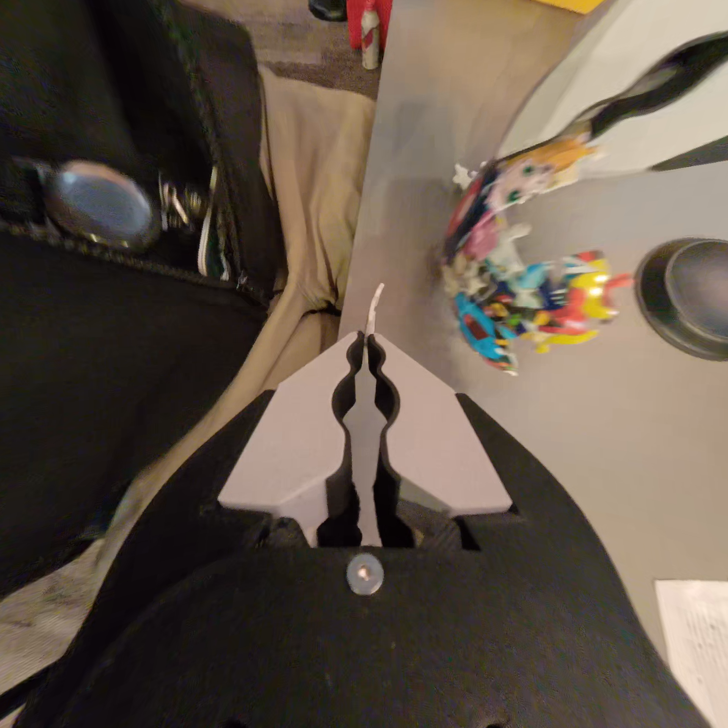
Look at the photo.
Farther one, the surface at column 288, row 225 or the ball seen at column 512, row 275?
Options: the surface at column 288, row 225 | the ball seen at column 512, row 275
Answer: the surface at column 288, row 225
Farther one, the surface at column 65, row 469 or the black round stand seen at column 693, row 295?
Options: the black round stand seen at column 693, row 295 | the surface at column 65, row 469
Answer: the black round stand seen at column 693, row 295
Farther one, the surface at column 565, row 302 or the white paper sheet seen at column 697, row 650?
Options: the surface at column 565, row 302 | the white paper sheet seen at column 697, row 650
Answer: the white paper sheet seen at column 697, row 650
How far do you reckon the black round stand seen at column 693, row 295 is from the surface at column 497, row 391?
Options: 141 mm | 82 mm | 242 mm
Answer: 141 mm
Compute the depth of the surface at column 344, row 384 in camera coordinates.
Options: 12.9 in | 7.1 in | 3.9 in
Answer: 3.9 in
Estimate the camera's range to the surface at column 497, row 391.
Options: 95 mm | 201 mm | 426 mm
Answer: 201 mm
